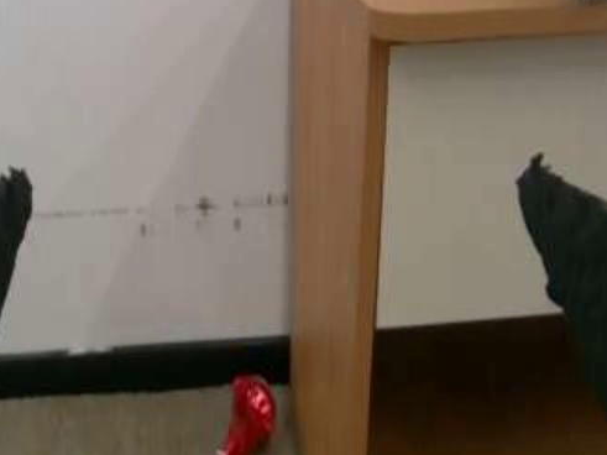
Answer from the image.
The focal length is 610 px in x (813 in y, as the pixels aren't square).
Estimate the camera's range to the spot at pixel 207,197. [inches] -> 28.9 inches
Estimate the distance from the camera to the spot at pixel 267,204. [inches] -> 29.6 inches
I'd like the distance from the camera to the spot at pixel 382,294. [inches] -> 17.0 inches
Find the distance between the spot at pixel 281,105 and the spot at pixel 445,226. [inches] -> 13.2 inches
i need the depth for the spot at pixel 27,142
[inches] -> 26.4 inches
